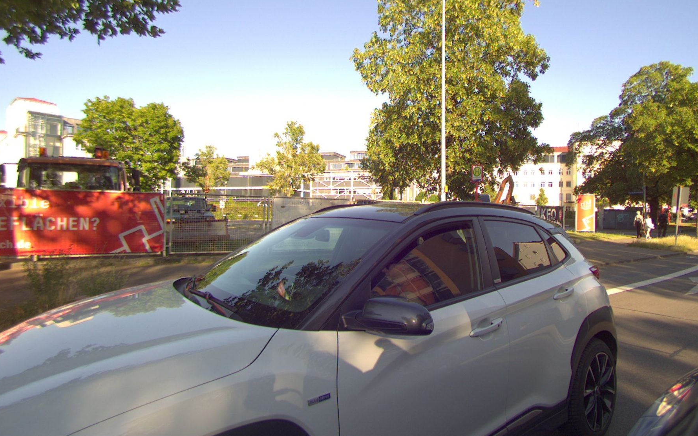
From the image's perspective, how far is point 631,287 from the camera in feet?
26.7

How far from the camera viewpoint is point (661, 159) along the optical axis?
72.6ft

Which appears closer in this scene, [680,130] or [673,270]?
[673,270]

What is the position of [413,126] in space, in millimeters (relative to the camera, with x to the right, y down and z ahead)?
(2724, -3674, 16183)

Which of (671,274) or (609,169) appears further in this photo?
(609,169)

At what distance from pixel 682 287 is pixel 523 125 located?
9.31 meters

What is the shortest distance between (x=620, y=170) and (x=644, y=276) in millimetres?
36093

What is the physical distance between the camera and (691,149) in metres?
22.7

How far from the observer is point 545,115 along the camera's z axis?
15.0 metres

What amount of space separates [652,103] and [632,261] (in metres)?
12.0

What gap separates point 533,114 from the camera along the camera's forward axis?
595 inches

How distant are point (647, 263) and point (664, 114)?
1193 cm

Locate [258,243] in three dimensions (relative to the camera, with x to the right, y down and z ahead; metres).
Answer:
(-0.60, 0.16, 2.60)

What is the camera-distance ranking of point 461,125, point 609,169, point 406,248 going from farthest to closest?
point 609,169 > point 461,125 > point 406,248

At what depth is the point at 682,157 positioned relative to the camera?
22.9 m

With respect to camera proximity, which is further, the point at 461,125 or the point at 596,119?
the point at 596,119

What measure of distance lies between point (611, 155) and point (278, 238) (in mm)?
47877

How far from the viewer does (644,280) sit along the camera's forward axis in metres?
9.13

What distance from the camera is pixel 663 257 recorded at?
14596 millimetres

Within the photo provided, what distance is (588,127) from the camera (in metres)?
39.2

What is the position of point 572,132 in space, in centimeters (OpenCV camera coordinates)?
(2302, -844, 3957)

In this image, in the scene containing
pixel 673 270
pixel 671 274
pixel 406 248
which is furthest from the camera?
pixel 673 270

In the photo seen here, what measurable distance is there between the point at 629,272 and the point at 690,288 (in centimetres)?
229
